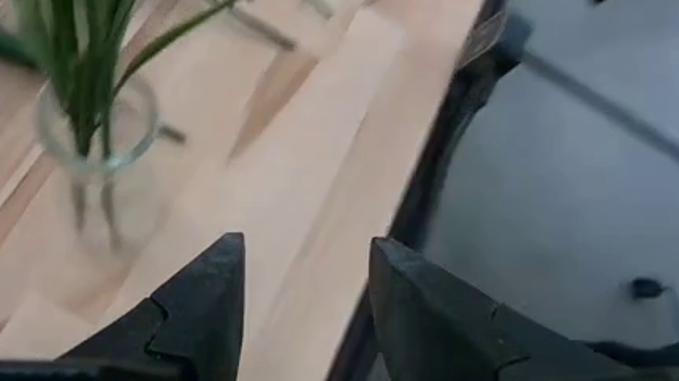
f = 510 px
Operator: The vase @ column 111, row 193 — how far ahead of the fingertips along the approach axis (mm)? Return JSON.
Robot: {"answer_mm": 208}
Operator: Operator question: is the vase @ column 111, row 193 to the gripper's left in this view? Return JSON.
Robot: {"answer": true}
